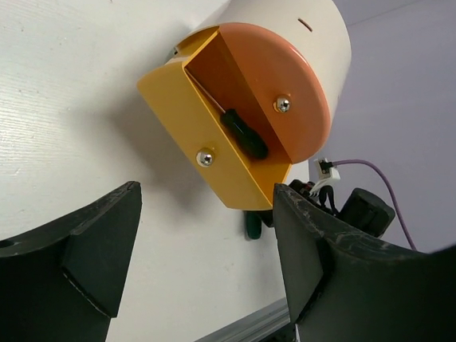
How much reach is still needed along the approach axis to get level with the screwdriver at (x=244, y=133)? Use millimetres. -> Estimated 231 mm.
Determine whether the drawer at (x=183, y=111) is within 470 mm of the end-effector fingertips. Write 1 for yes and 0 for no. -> 1
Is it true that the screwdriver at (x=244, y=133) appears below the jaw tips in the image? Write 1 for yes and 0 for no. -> 0.
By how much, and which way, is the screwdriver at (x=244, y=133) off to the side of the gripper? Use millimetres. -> I'd say 43 mm to the right.
